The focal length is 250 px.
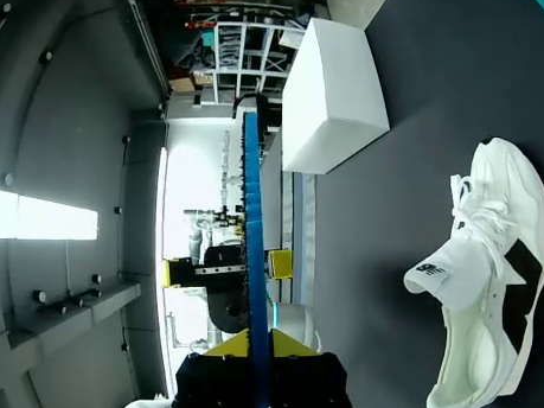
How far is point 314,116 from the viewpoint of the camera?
1.609 ft

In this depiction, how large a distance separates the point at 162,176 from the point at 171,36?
2731 millimetres

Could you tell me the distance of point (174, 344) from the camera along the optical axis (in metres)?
1.818

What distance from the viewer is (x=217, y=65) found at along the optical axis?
3495 millimetres

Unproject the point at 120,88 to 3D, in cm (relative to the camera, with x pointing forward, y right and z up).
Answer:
(362.6, -271.9, 224.7)

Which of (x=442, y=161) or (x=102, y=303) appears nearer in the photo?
(x=442, y=161)

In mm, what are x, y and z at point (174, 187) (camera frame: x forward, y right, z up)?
(4588, -1876, 348)

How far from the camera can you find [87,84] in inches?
106.05

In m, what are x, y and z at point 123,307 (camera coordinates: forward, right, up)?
(4.094, -3.028, -2.022)

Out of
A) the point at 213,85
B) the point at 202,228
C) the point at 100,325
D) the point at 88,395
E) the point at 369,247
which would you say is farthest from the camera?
the point at 213,85

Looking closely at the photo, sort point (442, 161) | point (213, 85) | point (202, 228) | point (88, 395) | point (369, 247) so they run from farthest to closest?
1. point (213, 85)
2. point (88, 395)
3. point (202, 228)
4. point (369, 247)
5. point (442, 161)

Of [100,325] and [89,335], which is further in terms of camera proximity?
[100,325]

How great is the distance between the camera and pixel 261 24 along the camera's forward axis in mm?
2661

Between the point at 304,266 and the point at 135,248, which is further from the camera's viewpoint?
the point at 135,248

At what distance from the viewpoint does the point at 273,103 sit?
12.106 feet

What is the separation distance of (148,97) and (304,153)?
4900 millimetres

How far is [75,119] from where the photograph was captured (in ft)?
8.552

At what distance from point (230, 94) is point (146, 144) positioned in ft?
6.556

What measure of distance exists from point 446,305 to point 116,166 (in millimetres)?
5032

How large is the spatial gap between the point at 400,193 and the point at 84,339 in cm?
428.1

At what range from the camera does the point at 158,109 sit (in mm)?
4718

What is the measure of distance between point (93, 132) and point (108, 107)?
62.6cm

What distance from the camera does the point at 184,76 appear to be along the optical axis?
4.115 m
